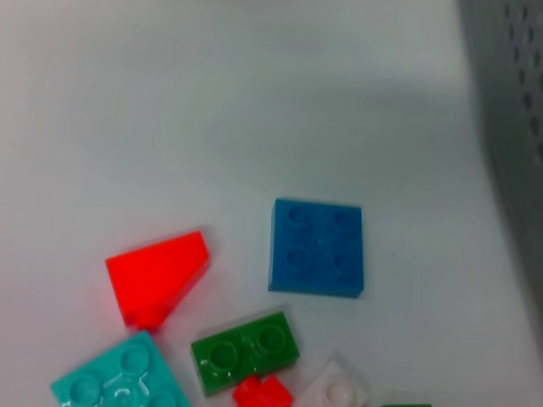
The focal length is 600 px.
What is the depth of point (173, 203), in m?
0.209
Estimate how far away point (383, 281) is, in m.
0.207
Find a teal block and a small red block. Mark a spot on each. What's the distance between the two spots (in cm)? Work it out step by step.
Teal block: at (126, 385), depth ~ 17.4 cm
Small red block: at (152, 276), depth ~ 18.4 cm
Difference in the image plane ~ 3.0 cm
Depth difference = 18.4 - 17.4 = 1.0 cm
Total distance = sqrt(difference in the image plane**2 + depth difference**2) = sqrt(3.0**2 + 1.0**2) = 3.2 cm
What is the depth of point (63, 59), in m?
0.230
